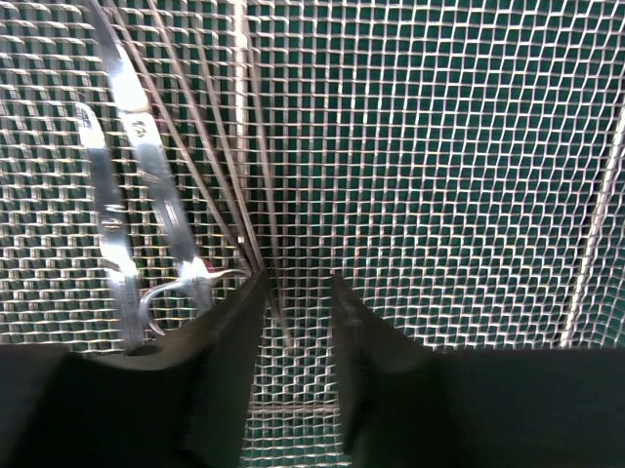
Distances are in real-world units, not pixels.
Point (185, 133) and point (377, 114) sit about 7.3 cm from each other.
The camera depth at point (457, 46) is 14.1 cm.
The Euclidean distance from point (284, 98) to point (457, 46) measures 6.7 cm.
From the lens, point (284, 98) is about 14.2 cm away.
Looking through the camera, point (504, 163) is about 15.7 cm away.
